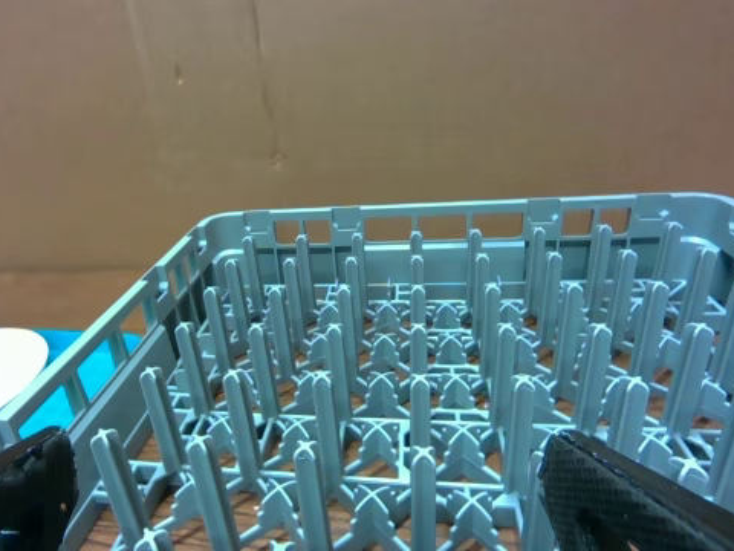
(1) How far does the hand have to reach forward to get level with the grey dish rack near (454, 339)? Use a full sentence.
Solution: In the pointing direction, the distance still to close between the jaws and the grey dish rack near (454, 339) is 28.6 cm.
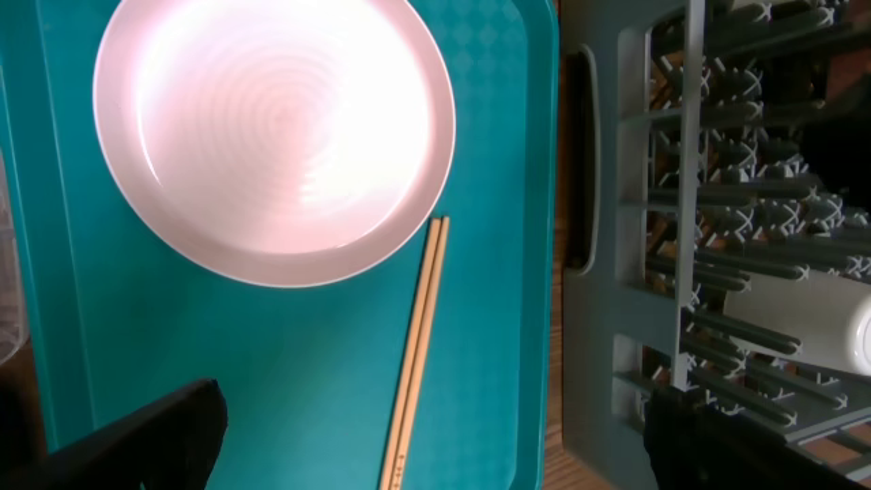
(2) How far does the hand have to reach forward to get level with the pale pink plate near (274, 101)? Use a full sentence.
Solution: In the pointing direction, the distance still to close between the jaws and the pale pink plate near (274, 101) is 19.0 cm.
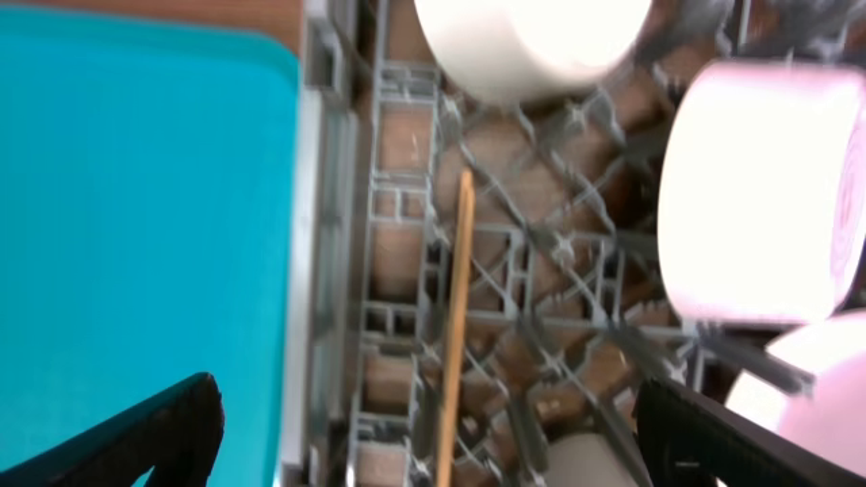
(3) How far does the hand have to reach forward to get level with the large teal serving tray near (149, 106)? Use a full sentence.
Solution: In the pointing direction, the distance still to close between the jaws and the large teal serving tray near (149, 106) is 22.4 cm.
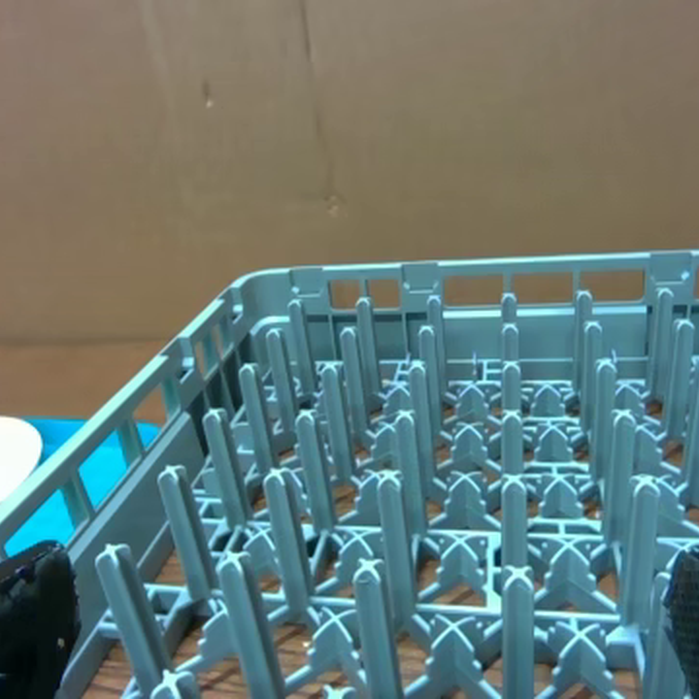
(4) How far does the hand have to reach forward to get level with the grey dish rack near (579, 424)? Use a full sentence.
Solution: In the pointing direction, the distance still to close between the jaws and the grey dish rack near (579, 424) is 30.4 cm.
